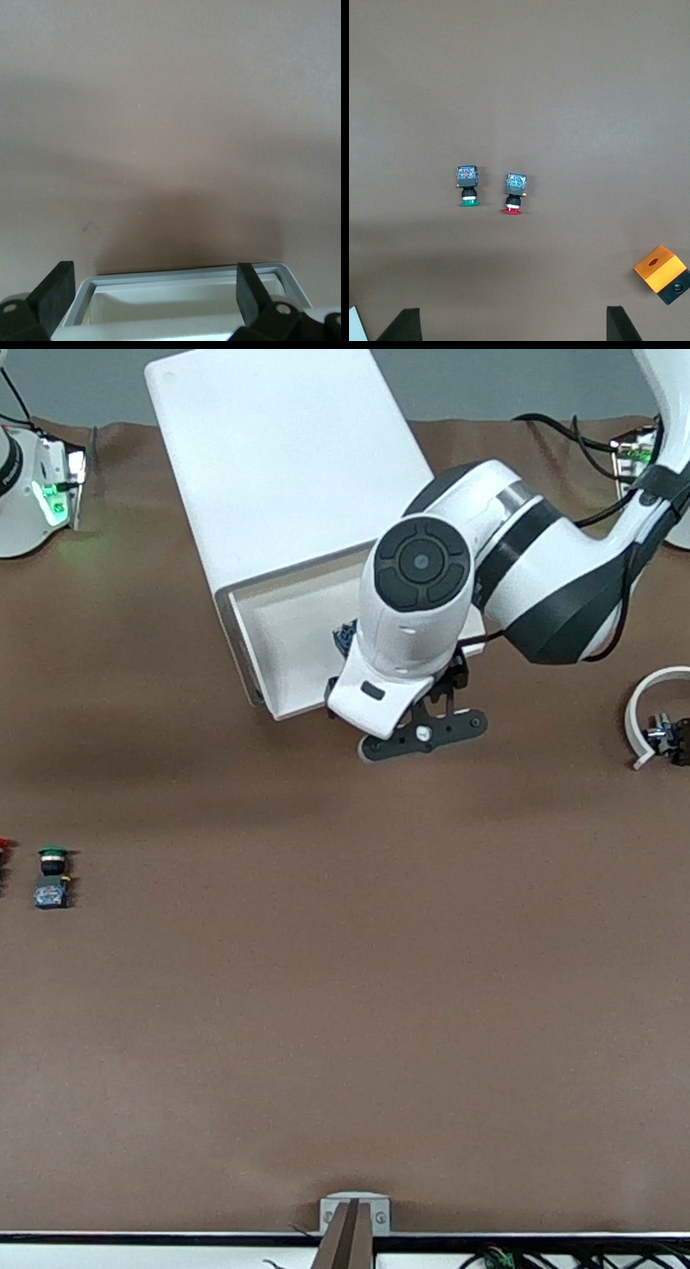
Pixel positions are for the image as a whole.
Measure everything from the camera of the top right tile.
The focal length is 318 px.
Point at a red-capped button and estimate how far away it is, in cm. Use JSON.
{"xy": [514, 192], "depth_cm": 60.8}
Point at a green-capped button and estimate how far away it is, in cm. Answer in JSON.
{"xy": [468, 184], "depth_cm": 60.9}
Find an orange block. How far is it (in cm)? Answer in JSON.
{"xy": [664, 274], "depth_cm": 56.3}
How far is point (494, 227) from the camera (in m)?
0.642
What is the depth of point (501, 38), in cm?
60.5
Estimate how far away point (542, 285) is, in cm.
65.1
